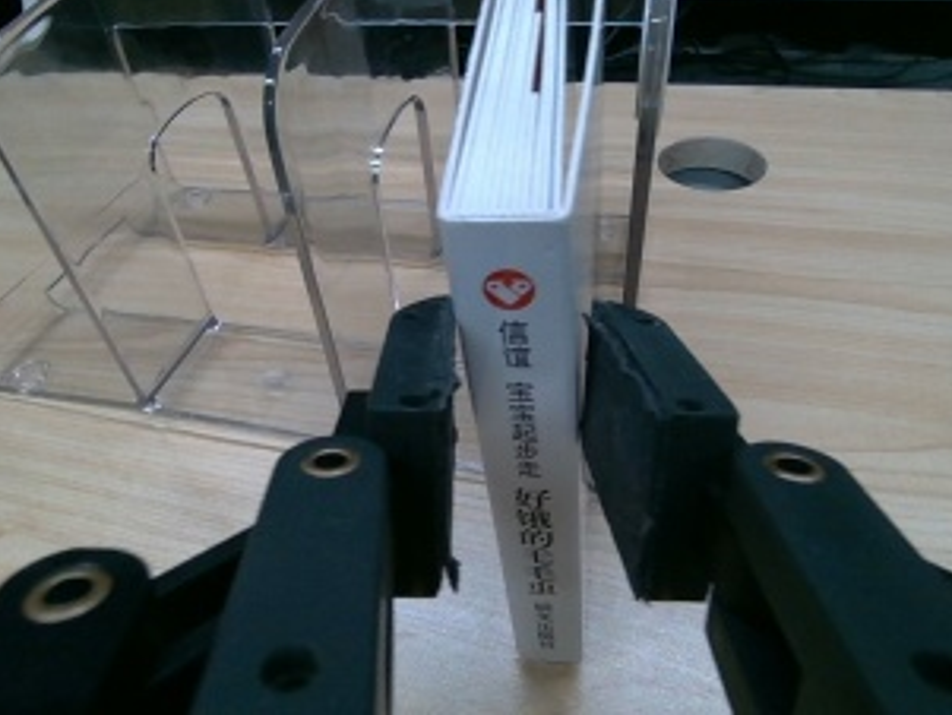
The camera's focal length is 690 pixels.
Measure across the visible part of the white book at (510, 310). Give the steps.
Actual size ≈ 1.6 cm
Edge pixels: (453, 310), (583, 310)
Size in pixels = 583 - 453 = 130 px
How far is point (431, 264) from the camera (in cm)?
29.1
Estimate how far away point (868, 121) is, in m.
0.343
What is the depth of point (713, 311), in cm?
25.5
